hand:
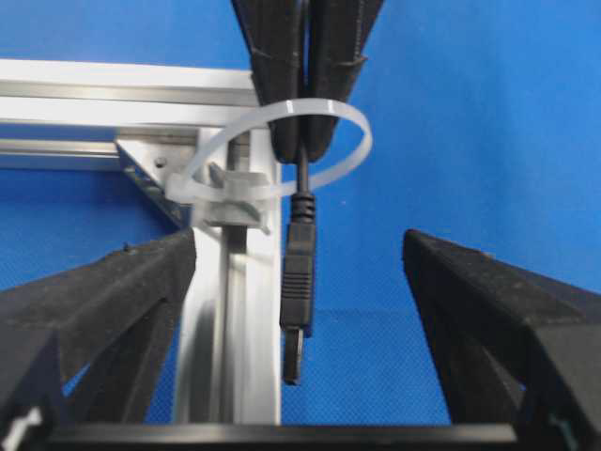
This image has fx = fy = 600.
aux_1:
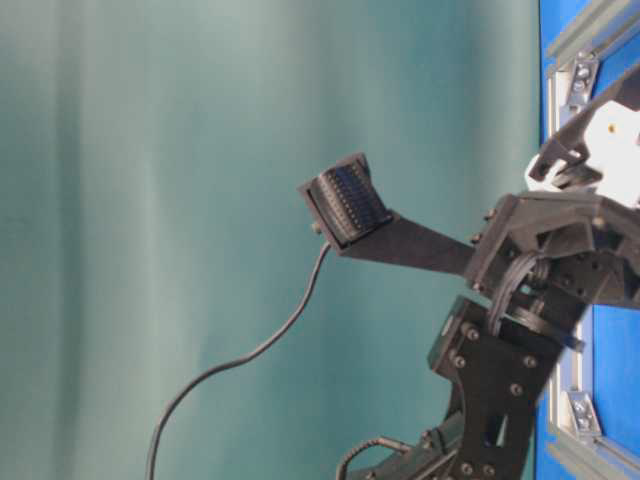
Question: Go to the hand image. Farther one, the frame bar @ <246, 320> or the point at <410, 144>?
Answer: Checking the frame bar @ <246, 320> against the point at <410, 144>, the farther from the camera turns out to be the point at <410, 144>.

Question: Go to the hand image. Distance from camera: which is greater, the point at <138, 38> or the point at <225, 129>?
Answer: Seen from the camera, of the point at <138, 38> and the point at <225, 129> the further one is the point at <138, 38>.

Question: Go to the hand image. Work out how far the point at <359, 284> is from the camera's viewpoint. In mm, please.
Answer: The camera's distance to the point at <359, 284> comes out to 213 millimetres.

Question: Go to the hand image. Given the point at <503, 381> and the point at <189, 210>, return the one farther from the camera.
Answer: From the camera's viewpoint, the farther of the point at <503, 381> and the point at <189, 210> is the point at <189, 210>.

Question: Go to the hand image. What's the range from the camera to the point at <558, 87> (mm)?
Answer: The point at <558, 87> has a depth from the camera of 274 millimetres.

